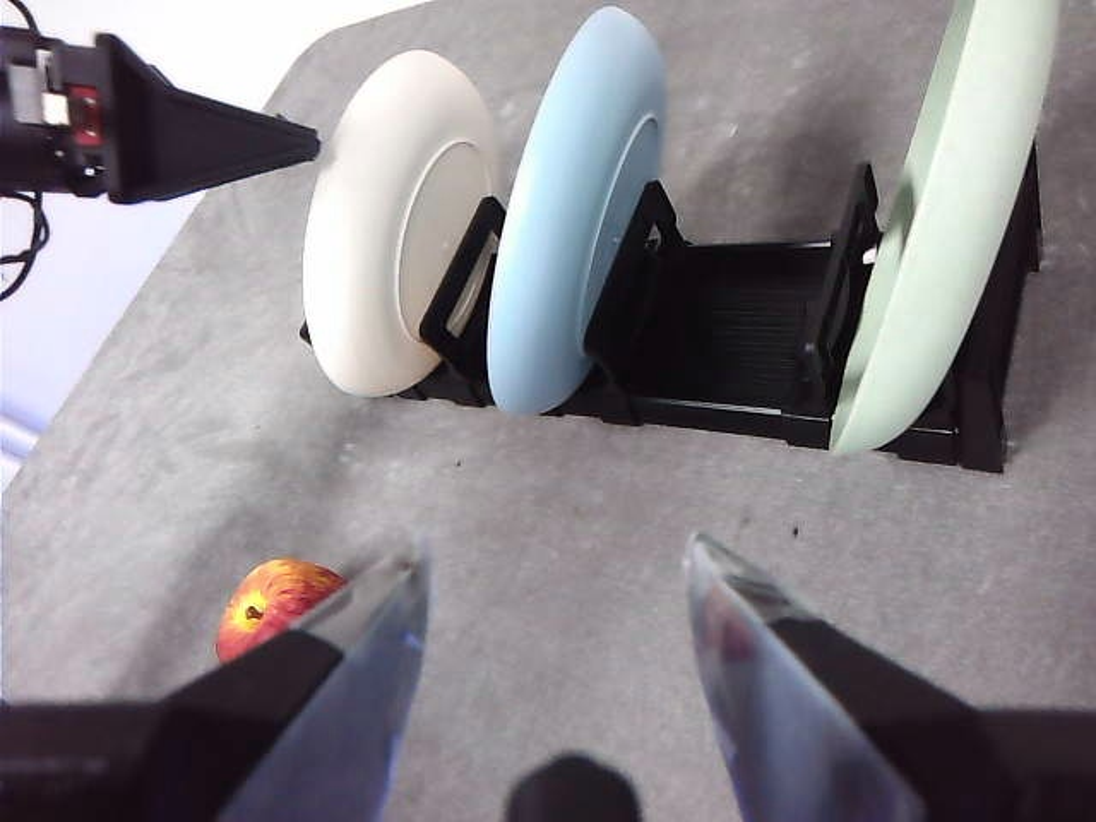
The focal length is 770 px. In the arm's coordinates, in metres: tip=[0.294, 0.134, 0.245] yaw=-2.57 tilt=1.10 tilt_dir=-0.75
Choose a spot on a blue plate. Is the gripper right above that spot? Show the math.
Blue plate: pixel (591, 154)
Where the gripper would land: (822, 819)
Error right in the picture ≈ -0.014 m
Error up in the picture ≈ 0.203 m
Picture right, in the arm's axes = (cos(yaw), sin(yaw)) = (cos(-2.57), sin(-2.57)) = (-0.841, -0.541)
Picture up, in the arm's axes = (-sin(yaw), cos(yaw)) = (0.541, -0.841)
Move = error right × picture right + error up × picture up = -0.014 × (-0.841, -0.541) + 0.203 × (0.541, -0.841) = (0.122, -0.163) m
Goal = tip + move = (0.294, 0.134) + (0.122, -0.163) = (0.416, -0.029) m
Distance to move = √(0.122² + (-0.163)²) = 0.204 m
Lined up (within 0.02 m)? 0.204 ≥ 0.02, so no
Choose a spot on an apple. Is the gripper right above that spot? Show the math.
Apple: pixel (283, 589)
Where the gripper would land: (822, 819)
Error right in the picture ≈ -0.249 m
Error up in the picture ≈ 0.120 m
Picture right, in the arm's axes = (cos(yaw), sin(yaw)) = (cos(-2.57), sin(-2.57)) = (-0.841, -0.541)
Picture up, in the arm's axes = (-sin(yaw), cos(yaw)) = (0.541, -0.841)
Move = error right × picture right + error up × picture up = -0.249 × (-0.841, -0.541) + 0.120 × (0.541, -0.841) = (0.274, 0.034) m
Goal = tip + move = (0.294, 0.134) + (0.274, 0.034) = (0.568, 0.168) m
Distance to move = √(0.274² + 0.034²) = 0.276 m
Lined up (within 0.02 m)? 0.276 ≥ 0.02, so no
